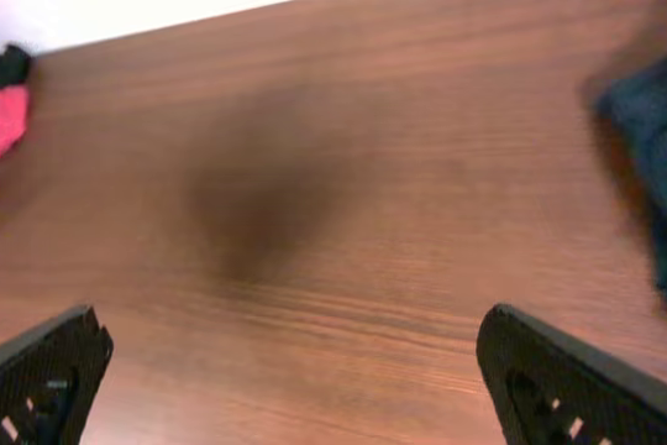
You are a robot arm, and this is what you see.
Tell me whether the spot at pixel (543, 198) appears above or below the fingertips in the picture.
above
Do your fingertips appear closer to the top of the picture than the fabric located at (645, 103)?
no
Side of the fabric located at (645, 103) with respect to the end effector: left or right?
right
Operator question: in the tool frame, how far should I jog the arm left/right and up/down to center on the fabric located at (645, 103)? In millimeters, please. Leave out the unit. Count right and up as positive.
[258, 29]
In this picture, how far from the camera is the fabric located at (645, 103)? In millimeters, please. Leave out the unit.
292
